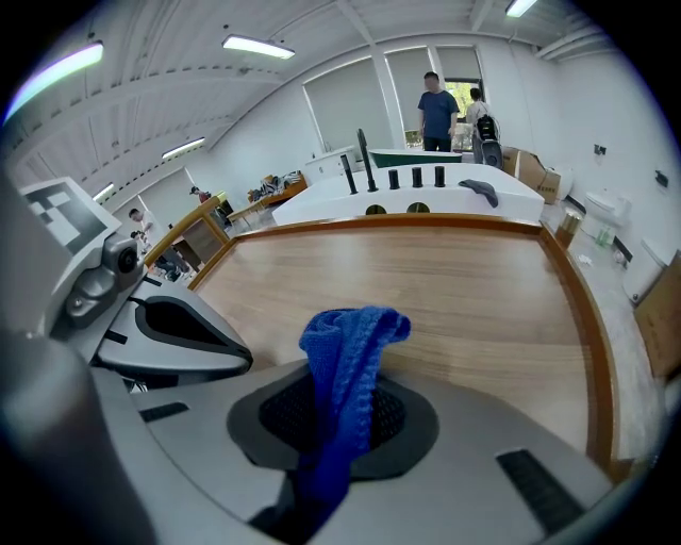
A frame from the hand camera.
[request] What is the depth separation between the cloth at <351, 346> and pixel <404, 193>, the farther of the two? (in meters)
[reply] 0.56 metres.
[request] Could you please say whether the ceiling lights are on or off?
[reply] They are on.
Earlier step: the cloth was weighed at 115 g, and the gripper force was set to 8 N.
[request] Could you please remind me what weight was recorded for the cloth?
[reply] The recorded weight of the cloth was 115 g.
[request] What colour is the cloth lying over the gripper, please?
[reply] The cloth is blue.
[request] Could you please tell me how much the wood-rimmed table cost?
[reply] Sorry, the photo can't show that.
